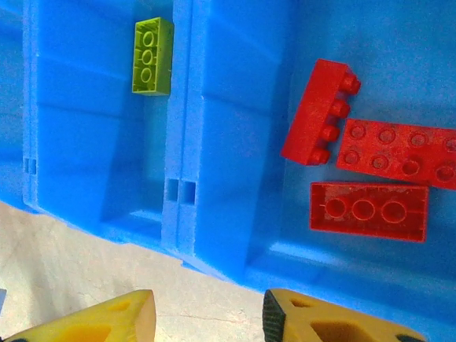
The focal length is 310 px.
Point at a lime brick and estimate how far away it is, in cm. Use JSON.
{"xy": [153, 55], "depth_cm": 27.8}
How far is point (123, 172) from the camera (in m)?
0.31
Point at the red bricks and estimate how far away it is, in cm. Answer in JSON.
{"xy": [369, 209], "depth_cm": 18.7}
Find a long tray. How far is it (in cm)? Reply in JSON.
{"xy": [224, 157], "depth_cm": 16.7}
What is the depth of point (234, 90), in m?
0.17
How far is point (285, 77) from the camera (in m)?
0.22
